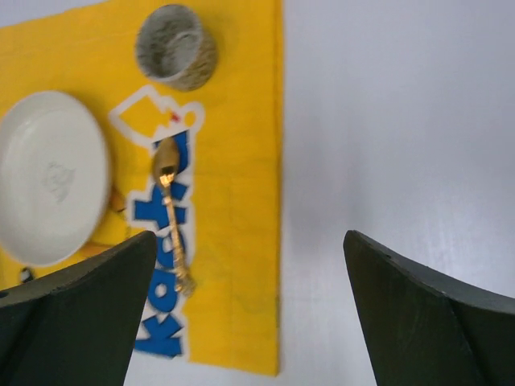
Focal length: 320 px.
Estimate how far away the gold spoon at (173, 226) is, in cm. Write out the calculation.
True size ≈ 15.7 cm
Edge pixels: (163, 140), (181, 293)
Size in the image = √((181 − 163)² + (293 − 140)²) = 154 px
Distance from the camera = focal length × true size / size in the image = 320 × 15.7 / 154 = 32.6 cm
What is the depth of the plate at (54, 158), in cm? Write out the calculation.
True size ≈ 19.2 cm
Edge pixels: (55, 91), (55, 263)
Size in the image = 263 − 91 = 172 px
Distance from the camera = focal length × true size / size in the image = 320 × 19.2 / 172 = 35.7 cm
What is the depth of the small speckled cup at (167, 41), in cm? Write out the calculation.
True size ≈ 7.7 cm
Edge pixels: (139, 30), (216, 62)
Size in the image = √((216 − 139)² + (62 − 30)²) = 83 px
Distance from the camera = focal length × true size / size in the image = 320 × 7.7 / 83 = 29.7 cm
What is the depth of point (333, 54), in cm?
27.2
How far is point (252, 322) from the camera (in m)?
0.287
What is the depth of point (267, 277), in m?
0.284
